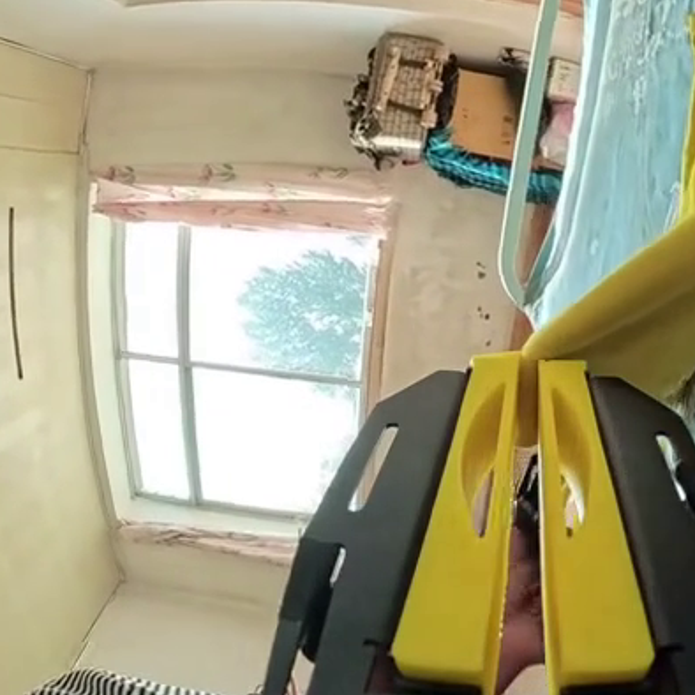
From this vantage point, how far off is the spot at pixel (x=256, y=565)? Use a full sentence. The spot at pixel (x=256, y=565) lies at roughly 14.7 feet from the camera.
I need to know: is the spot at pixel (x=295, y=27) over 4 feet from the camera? Yes.
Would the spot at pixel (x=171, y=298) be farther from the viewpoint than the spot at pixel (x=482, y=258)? Yes.
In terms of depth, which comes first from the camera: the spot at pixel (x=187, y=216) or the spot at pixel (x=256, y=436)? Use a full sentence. Between the spot at pixel (x=187, y=216) and the spot at pixel (x=256, y=436), the one closer to the camera is the spot at pixel (x=187, y=216).
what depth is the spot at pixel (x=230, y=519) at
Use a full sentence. In camera coordinates, the spot at pixel (x=230, y=519) has a depth of 15.6 feet.
